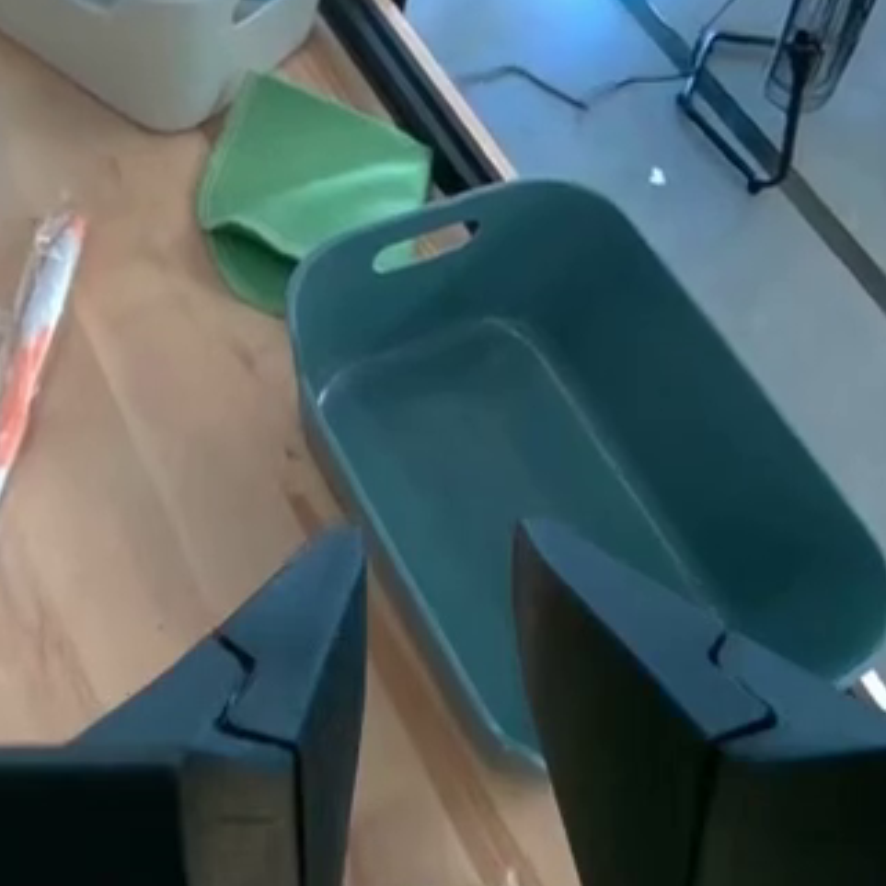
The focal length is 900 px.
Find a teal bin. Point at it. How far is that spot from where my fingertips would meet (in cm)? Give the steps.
Where the fingertips would meet: at (453, 551), depth ≈ 10.9 cm
Teal bin: at (525, 385), depth ≈ 38.8 cm
Ahead = object depth − fingertip depth = 38.8 − 10.9 = 27.9 cm
Right of the fingertips ≈ 5.8 cm
Down from the fingertips ≈ -2.5 cm
Total distance = √(ahead² + right² + down²) = √(27.9² + 5.8² + (-2.5)²) = 28.6 cm
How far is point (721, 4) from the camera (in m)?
2.056
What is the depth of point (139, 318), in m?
0.372
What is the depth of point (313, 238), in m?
0.385
